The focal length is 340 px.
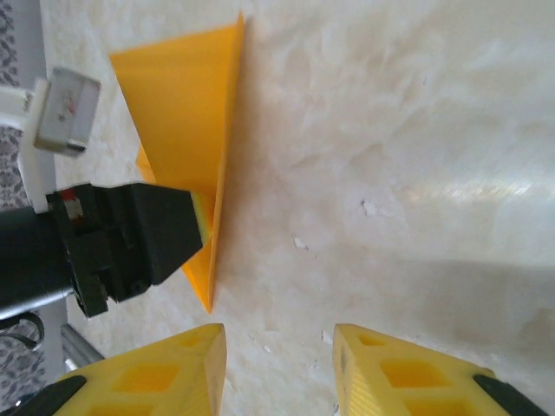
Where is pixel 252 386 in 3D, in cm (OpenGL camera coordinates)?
(-1.8, -12.5, -24.2)

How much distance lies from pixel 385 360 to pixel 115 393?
0.171ft

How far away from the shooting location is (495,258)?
0.126 metres

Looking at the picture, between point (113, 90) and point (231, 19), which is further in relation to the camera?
point (113, 90)

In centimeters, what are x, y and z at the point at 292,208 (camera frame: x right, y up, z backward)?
(0.9, 0.2, -20.0)

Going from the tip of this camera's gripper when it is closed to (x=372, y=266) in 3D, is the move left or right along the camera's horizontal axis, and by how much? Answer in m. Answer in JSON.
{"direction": "right", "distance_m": 0.045}

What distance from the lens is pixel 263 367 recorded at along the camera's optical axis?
231 mm

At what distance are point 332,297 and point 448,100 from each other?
11.0cm

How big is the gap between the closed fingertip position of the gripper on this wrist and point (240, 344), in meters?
0.169

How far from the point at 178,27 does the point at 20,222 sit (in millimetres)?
195

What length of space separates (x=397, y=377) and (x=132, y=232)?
6.30 inches

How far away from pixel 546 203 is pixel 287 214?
0.405 feet

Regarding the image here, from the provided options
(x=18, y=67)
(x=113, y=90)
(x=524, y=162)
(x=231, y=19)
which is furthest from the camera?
(x=18, y=67)

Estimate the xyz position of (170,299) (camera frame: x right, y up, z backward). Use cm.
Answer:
(-10.3, -8.4, -32.5)

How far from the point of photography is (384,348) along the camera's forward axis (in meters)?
0.074

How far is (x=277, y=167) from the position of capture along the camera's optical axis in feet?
0.677

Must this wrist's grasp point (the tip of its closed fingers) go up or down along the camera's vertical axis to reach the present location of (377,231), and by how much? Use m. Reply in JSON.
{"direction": "up", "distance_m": 0.026}

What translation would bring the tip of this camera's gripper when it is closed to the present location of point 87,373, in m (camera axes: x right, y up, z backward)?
(-0.038, 0.004, 0.028)

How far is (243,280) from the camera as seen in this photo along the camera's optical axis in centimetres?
24.0

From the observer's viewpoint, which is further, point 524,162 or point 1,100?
point 1,100

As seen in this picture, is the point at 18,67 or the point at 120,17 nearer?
the point at 120,17

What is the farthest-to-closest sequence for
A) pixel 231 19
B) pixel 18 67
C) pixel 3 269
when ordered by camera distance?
pixel 18 67, pixel 231 19, pixel 3 269

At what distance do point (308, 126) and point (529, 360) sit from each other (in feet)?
0.460

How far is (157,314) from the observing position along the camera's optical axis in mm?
349

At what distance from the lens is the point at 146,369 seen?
0.071 meters

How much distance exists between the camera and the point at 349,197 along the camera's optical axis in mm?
171

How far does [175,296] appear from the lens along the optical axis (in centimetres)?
31.7
